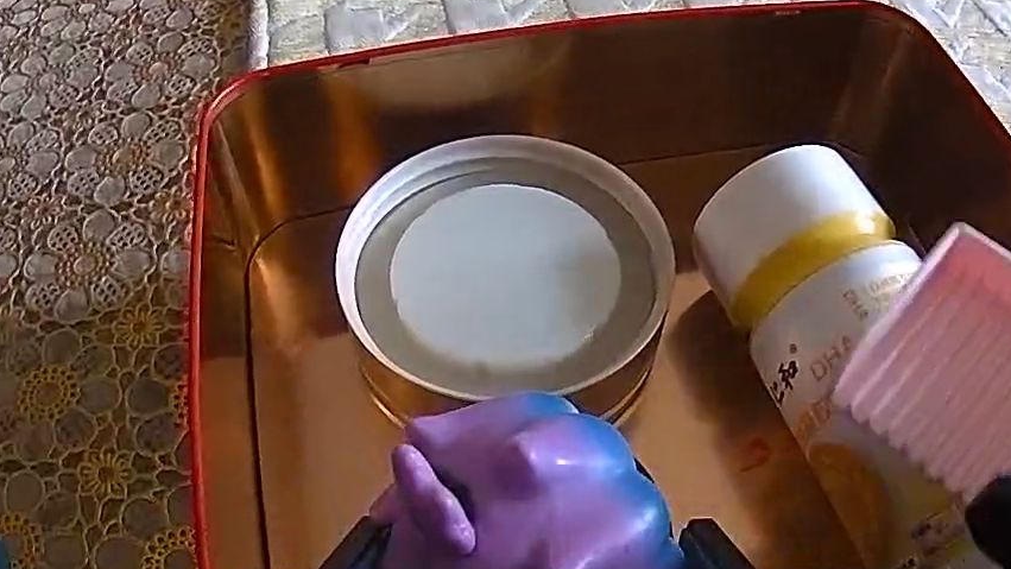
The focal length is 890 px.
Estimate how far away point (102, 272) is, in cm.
24.3
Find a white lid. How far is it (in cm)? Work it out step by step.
Pixel: (800, 189)
Edges: (704, 275), (857, 176)
Apparent size = sqrt((857 - 704)**2 + (275 - 176)**2) = 182 px
True size ~ 4.2 cm
Depth = focal length * true size / apparent size = 890 * 4.2 / 182 = 20.5 cm
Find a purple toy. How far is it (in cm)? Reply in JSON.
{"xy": [530, 543], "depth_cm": 12.1}
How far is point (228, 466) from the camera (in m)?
0.180
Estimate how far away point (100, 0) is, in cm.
32.4
